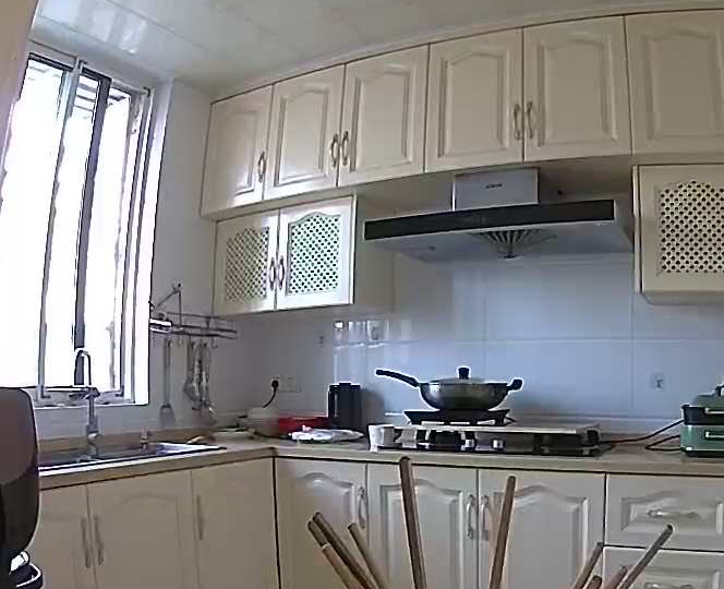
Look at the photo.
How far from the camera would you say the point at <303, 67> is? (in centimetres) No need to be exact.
Estimated at 274 cm.
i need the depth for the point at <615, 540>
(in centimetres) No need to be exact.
Maybe 174 cm.
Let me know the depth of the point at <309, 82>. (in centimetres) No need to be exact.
Maybe 273 cm.
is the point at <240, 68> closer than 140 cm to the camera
No.
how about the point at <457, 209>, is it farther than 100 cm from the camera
Yes.
